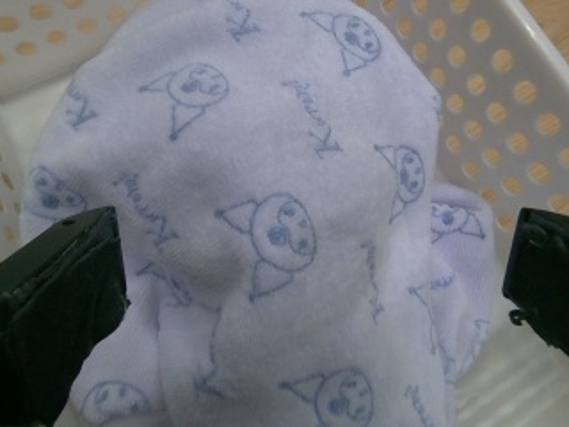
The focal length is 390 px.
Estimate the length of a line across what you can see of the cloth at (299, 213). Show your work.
Actual size ~ 19.3 cm
Opposite edges: (24, 213), (489, 213)
Apparent size = 489 - 24 = 465 px
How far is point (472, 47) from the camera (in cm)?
15.9
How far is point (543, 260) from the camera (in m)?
0.08
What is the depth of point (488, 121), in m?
0.17
